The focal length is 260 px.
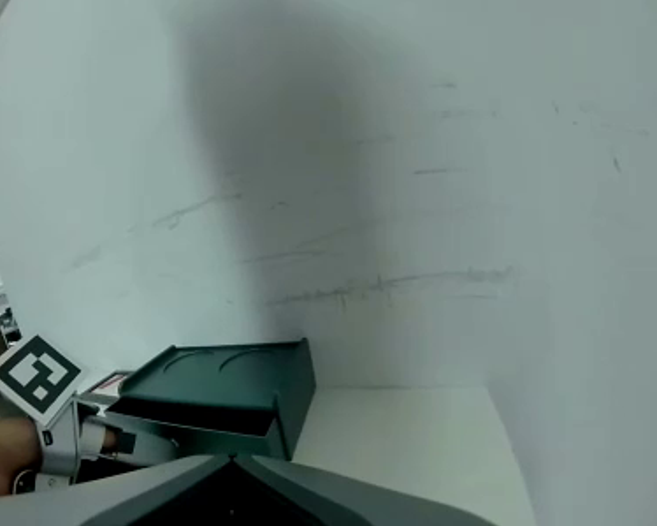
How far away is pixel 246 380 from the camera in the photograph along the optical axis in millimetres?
270

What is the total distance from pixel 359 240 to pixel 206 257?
21.0 centimetres

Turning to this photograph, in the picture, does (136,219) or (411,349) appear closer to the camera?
(411,349)

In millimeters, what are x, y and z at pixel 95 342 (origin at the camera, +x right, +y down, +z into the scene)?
(-530, 162, 437)

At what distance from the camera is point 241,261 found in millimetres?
349

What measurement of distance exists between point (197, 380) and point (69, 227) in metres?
0.46

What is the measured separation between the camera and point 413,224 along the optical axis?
31.3cm

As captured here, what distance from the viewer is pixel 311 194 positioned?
323mm

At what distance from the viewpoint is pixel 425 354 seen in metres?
0.33

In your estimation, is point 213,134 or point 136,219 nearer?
point 213,134

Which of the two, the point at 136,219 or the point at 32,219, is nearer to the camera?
the point at 136,219

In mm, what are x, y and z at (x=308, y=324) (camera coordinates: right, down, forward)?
(-25, 80, 348)

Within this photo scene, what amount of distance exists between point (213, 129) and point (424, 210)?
0.902 feet

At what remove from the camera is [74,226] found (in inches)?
15.40

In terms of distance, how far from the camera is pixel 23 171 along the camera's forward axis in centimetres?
39.5

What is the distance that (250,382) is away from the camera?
0.877 ft

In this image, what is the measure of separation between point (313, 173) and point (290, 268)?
0.384 feet

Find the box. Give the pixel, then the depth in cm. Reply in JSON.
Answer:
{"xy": [220, 389], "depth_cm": 25.6}
